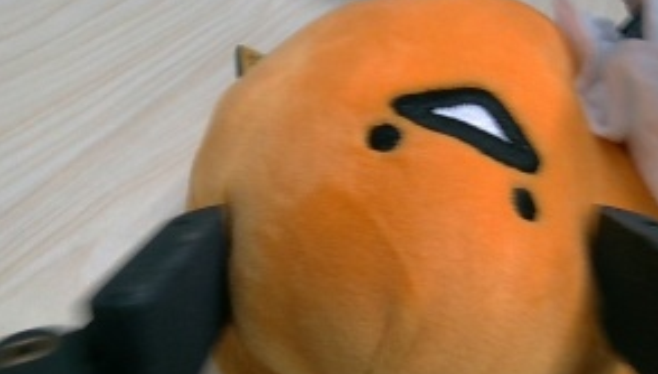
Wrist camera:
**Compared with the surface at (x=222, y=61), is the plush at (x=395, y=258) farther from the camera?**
no

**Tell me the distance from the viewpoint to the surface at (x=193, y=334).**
around 7.5 centimetres

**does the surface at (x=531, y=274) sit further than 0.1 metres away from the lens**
no

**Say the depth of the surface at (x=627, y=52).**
around 10.0 centimetres

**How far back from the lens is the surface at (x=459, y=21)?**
around 10.4 centimetres

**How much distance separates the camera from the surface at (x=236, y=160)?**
around 9.5 centimetres

